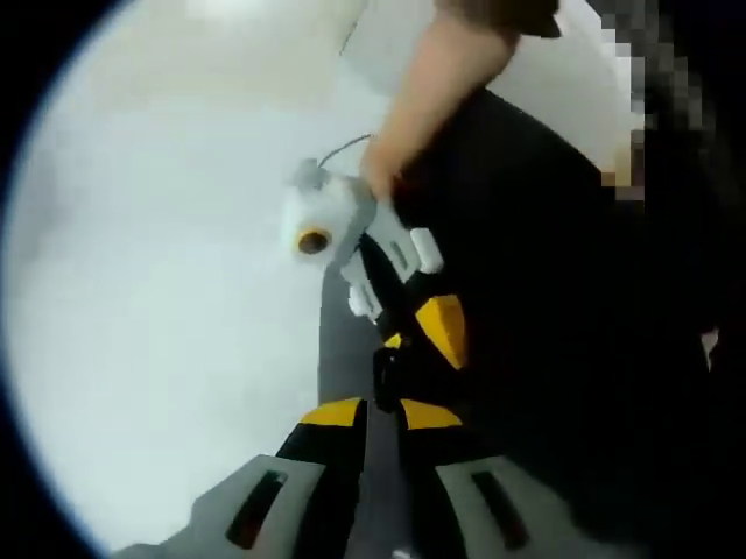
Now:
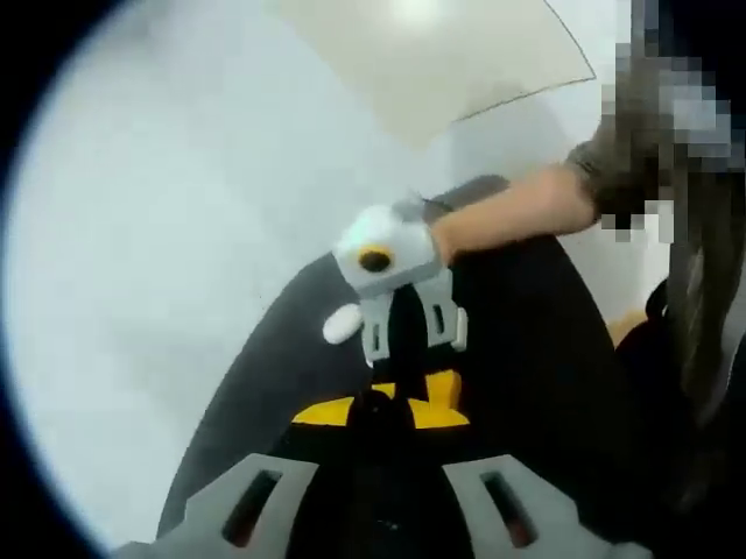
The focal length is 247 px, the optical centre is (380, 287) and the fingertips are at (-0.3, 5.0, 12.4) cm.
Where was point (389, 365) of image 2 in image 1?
[389, 314]
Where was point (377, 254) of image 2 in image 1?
[310, 236]
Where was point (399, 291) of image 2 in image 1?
[361, 245]
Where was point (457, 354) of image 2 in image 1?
[437, 272]
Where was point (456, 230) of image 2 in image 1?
[386, 151]
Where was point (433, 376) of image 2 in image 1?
[421, 311]
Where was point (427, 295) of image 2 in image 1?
[381, 235]
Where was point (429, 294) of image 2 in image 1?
[382, 233]
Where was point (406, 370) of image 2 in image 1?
[404, 313]
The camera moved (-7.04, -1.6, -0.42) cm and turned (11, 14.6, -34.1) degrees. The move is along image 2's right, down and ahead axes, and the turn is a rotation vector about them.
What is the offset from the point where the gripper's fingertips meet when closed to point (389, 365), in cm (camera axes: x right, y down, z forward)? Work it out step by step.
Same point in image 1: (389, 314)
Lens distortion: small
With the camera's turn undone = (389, 314) rotated by (-11, -14.6, 34.1) degrees = (295, 344)
Shift in x = 295 - 389 = -94 px
Pixels from centre = 295 - 380 = -85 px
Depth = (focal length * move right - pixels from centre * move ahead) / shift = (247 * (-7.04) - (-85) * (-0.42)) / (-94) = (-1738.88 - 35.7) / (-94) = -1774.58 / (-94) = 18.9 cm
Right of the camera ≈ 0.8 cm
Down from the camera ≈ 6.1 cm
Offset = (right, down, depth) - fingertips = (0.8, 6.1, 18.9) - (-0.3, 5.0, 12.4) = (1.1, 1.1, 6.5) cm
Between the fingers? no
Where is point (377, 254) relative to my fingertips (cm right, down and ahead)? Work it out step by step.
Same point in image 1: (310, 236)
Lens distortion: small
With the camera's turn undone = (310, 236) rotated by (-11, -14.6, 34.1) degrees = (274, 228)
Shift in x = 274 - 377 = -103 px
Pixels from centre = 274 - 380 = -106 px
Depth = (focal length * move right - pixels from centre * move ahead) / shift = (247 * (-7.04) - (-106) * (-0.42)) / (-103) = (-1738.88 - 44.52) / (-103) = -1783.4 / (-103) = 17.3 cm
Right of the camera = (x - centre x) * depth / focal length = (377 - 380) * 17.3 / 247 = -0.2 cm
Down from the camera = (y - centre y) * depth / focal length = (254 - 287) * 17.3 / 247 = -2.3 cm
Offset = (right, down, depth) - fingertips = (-0.2, -2.3, 17.3) - (-0.3, 5.0, 12.4) = (0.1, -7.3, 4.9) cm
Between the fingers? no
